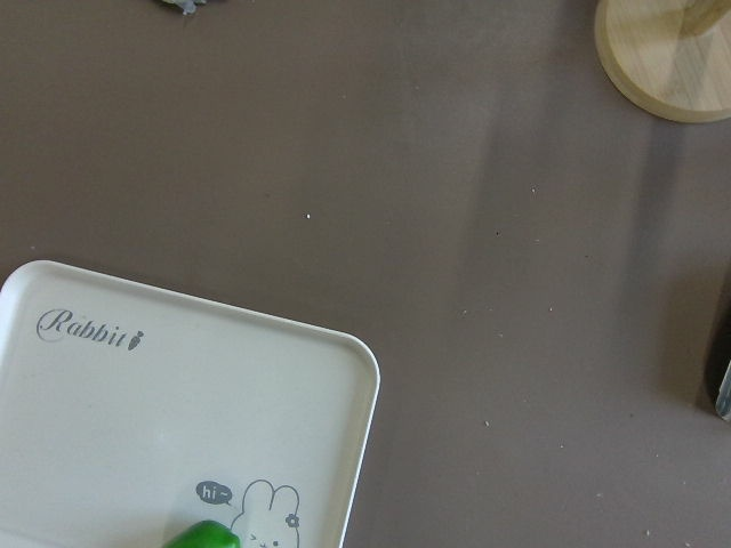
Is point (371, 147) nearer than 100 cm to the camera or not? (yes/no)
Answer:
Yes
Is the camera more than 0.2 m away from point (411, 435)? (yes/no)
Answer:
Yes
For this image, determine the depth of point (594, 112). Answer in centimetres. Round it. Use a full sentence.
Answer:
The range from the camera to point (594, 112) is 42 cm.
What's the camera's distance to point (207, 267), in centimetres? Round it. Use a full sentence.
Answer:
The camera sees point (207, 267) at a depth of 42 cm.
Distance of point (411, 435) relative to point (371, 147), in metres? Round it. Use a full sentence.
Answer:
As the crow flies, point (371, 147) to point (411, 435) is 0.23 m.
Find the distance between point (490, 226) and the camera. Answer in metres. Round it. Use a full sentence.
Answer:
Point (490, 226) sits 0.41 m from the camera.
